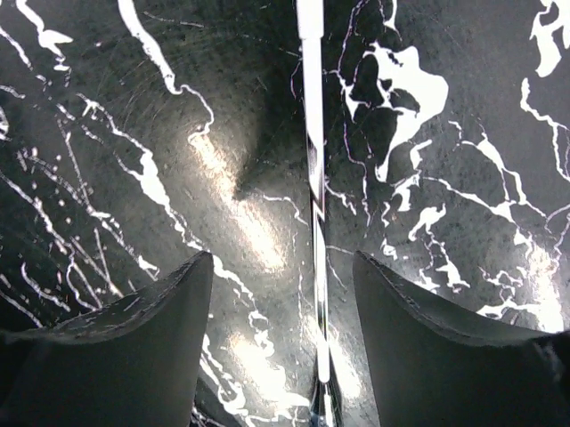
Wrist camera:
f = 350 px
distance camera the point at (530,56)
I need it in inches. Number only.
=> 5.3
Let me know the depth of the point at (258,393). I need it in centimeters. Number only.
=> 25.0
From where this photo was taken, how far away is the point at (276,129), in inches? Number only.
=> 6.1
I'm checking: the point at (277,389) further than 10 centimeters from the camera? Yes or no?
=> yes
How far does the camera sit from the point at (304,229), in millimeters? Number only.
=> 179
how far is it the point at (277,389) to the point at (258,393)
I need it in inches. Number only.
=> 0.6
